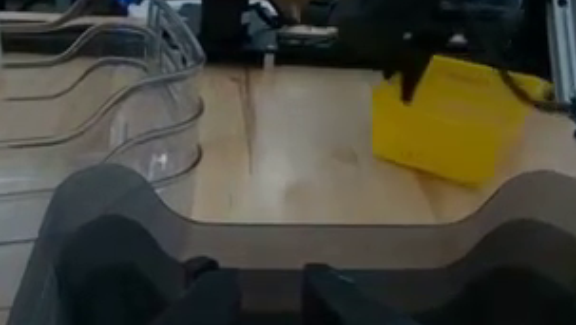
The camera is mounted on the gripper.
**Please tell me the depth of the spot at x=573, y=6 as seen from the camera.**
About 29.6 in.

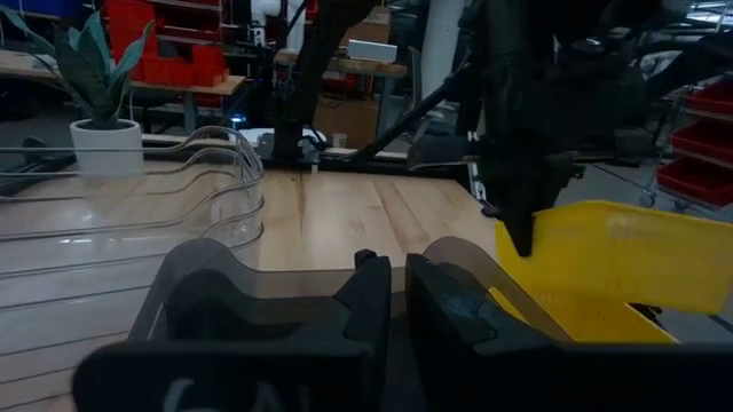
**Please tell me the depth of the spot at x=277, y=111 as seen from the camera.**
About 27.6 in.

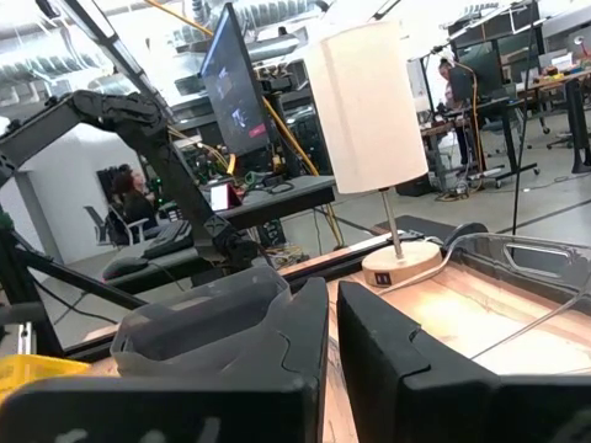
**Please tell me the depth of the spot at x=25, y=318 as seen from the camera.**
About 18.2 in.

